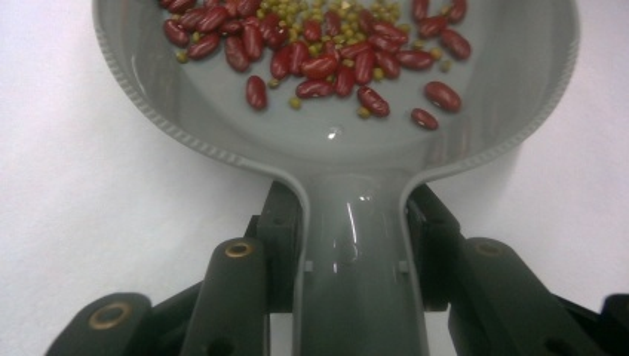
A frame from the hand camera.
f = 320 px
range to the surface at (471, 43): 141 millimeters.
additional distance the surface at (598, 230) beyond the surface at (282, 295): 63 millimeters.
camera range to the surface at (358, 52): 131 millimeters.
the surface at (217, 82) depth (from camera): 125 millimeters.
distance camera to the surface at (393, 276): 72 millimeters.
lens-to-surface at (193, 94) distance: 118 millimeters.
